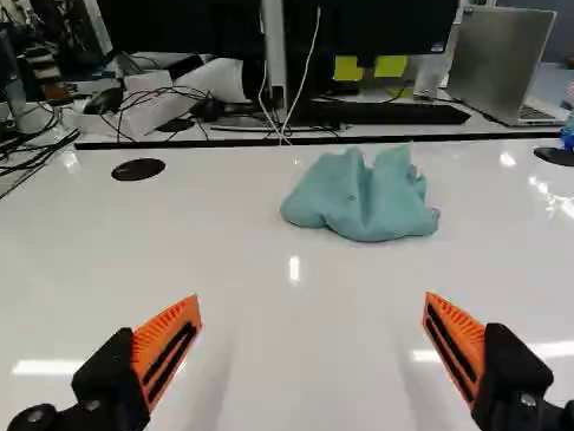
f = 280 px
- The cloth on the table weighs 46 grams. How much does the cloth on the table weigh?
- The cloth weighs 46 grams.
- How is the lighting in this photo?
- Bright, with reflections on the tabletop
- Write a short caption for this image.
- Robot grippers facing a crumpled cloth
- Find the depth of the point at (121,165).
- 53.5 centimeters
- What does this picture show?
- A crumpled teal cloth lies on a shiny white table between two orange and black gripper fingers, with monitors, cables and a laptop behind it.
